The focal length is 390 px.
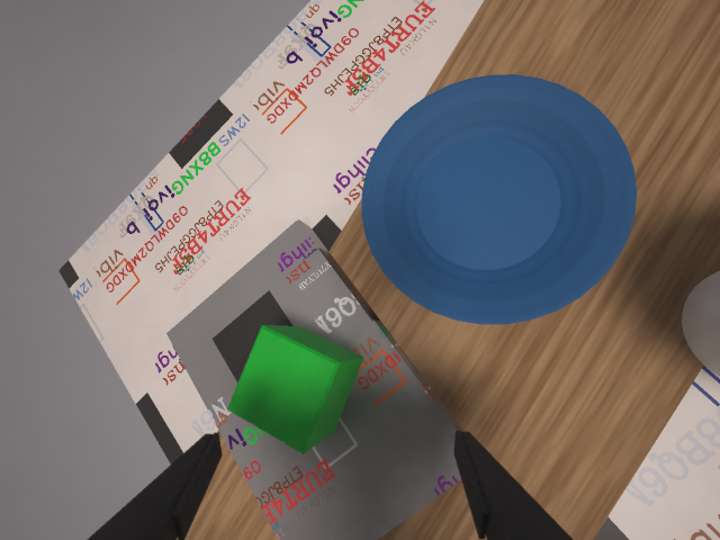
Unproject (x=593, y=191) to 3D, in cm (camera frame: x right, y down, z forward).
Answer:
(13.5, -4.5, 22.2)

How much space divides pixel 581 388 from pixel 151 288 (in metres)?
0.32

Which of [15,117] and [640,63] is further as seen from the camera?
[15,117]

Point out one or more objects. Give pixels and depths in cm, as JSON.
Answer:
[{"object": "plate", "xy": [498, 199], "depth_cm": 24.4}, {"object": "book", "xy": [377, 419], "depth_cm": 22.6}, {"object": "cube", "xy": [295, 385], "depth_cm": 19.3}]

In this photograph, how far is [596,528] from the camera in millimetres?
207

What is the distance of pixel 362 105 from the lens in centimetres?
28.9

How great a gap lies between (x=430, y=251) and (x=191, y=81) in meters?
1.61

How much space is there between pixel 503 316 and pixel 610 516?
0.12 meters

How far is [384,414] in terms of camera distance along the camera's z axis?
0.740 feet

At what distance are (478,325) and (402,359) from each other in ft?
0.17

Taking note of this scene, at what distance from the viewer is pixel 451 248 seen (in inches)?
9.73

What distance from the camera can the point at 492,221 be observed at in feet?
0.80

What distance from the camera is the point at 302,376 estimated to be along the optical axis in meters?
0.19

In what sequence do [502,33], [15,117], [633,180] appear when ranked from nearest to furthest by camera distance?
[633,180]
[502,33]
[15,117]

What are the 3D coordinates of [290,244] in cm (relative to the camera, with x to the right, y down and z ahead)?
(-4.7, -1.7, 26.0)

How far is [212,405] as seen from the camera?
0.26 meters

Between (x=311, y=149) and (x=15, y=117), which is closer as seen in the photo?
(x=311, y=149)

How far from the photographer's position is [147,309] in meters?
0.31
